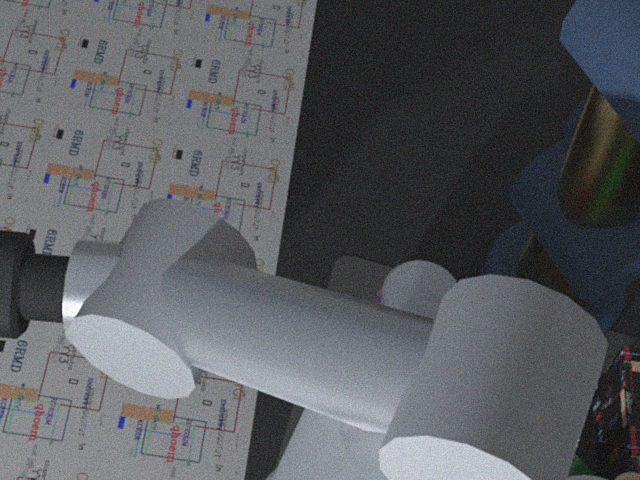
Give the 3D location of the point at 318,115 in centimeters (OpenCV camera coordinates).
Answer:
(-0.2, -12.5, 128.2)

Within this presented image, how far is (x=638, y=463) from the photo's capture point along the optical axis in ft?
3.376

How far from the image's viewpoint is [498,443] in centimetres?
69.4

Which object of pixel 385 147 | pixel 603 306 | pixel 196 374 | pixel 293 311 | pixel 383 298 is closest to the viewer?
pixel 293 311

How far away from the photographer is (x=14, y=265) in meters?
0.976

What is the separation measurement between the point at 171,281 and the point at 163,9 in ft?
4.650

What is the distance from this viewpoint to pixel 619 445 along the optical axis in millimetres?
1064

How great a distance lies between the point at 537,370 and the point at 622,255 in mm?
341

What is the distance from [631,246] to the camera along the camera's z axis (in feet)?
3.368

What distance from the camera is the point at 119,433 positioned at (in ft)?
6.033

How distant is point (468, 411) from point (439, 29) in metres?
0.736

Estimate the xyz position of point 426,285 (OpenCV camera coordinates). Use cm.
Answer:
(9.0, 3.8, 107.3)

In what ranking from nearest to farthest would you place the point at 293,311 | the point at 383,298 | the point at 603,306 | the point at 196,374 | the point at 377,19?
the point at 293,311 < the point at 196,374 < the point at 383,298 < the point at 603,306 < the point at 377,19

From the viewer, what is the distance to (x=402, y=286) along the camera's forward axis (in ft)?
3.509

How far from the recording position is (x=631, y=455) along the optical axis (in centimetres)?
103.3

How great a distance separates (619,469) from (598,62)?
0.364 m

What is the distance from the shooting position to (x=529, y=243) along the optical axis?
3.752 ft

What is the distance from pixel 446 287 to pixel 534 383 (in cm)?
36.1

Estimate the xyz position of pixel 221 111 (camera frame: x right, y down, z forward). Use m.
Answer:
(-0.167, -0.218, 2.169)

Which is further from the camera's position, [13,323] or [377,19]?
[377,19]

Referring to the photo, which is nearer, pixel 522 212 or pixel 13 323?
pixel 13 323

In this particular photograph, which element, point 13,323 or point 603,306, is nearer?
point 13,323

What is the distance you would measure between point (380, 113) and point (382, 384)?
56.2 centimetres
